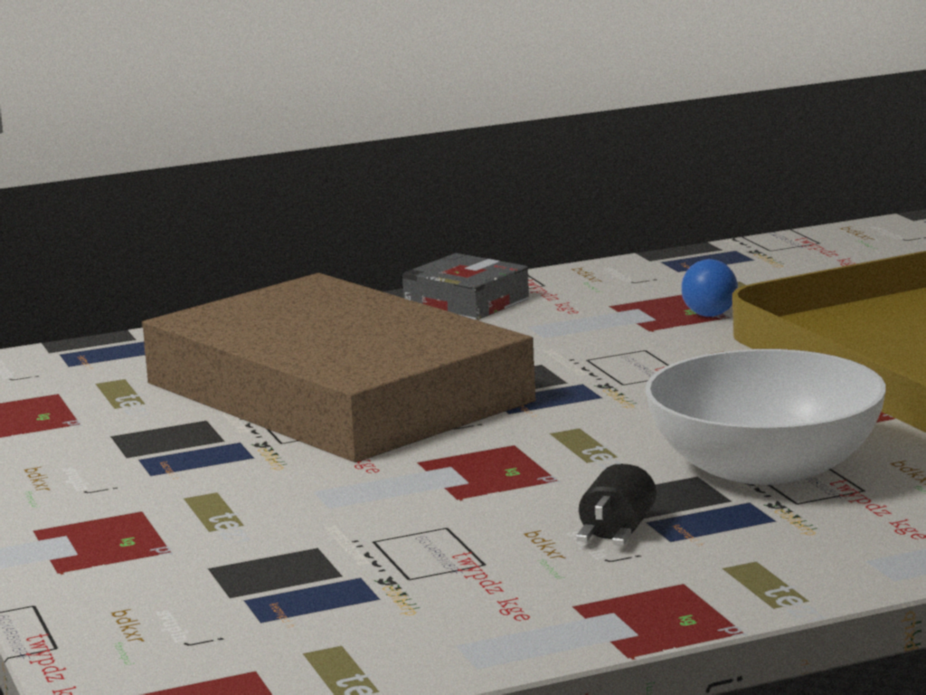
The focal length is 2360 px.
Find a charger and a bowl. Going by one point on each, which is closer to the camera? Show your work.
Charger: at (616, 503), depth ≈ 136.7 cm
Bowl: at (765, 402), depth ≈ 152.7 cm
Compare the depths: 136.7 < 152.7
Closer to the camera: charger
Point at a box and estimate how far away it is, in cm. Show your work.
Location: (467, 285)
Opposite edges: (402, 274), (528, 297)
Apparent size = √((528 - 402)² + (297 - 274)²) = 128 px
True size ≈ 10.0 cm
Distance from the camera = focal length · true size / apparent size = 2360 · 10.0 / 128 = 184.4 cm
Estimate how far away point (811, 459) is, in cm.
141.1
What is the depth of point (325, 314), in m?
1.67
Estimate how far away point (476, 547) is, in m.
1.37
